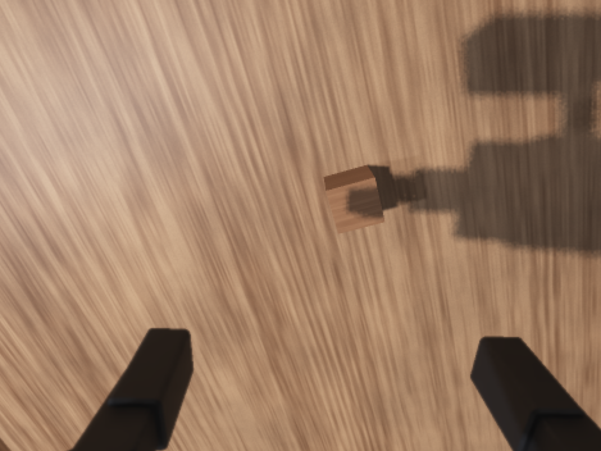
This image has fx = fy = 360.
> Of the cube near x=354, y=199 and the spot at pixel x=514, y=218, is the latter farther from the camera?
yep
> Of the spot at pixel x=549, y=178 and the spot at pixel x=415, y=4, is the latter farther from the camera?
nope
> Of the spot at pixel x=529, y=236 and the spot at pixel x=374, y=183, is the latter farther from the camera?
nope
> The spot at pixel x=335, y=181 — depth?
roughly 18.5 cm
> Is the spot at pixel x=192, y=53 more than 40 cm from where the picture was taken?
nope
